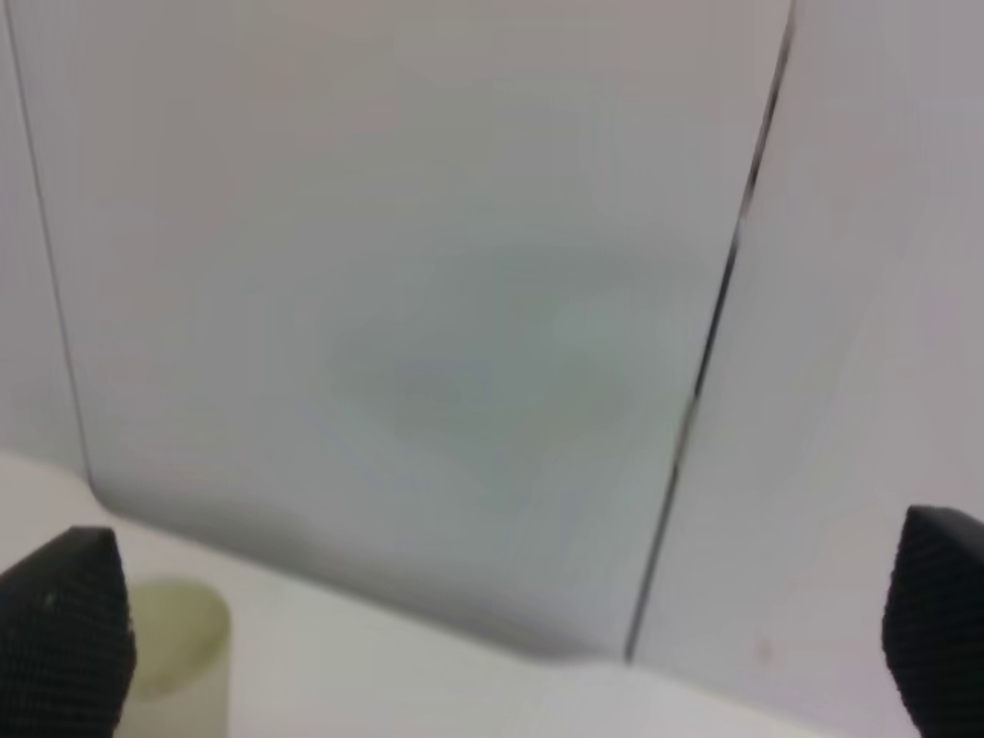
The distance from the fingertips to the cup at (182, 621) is 40.0 centimeters.
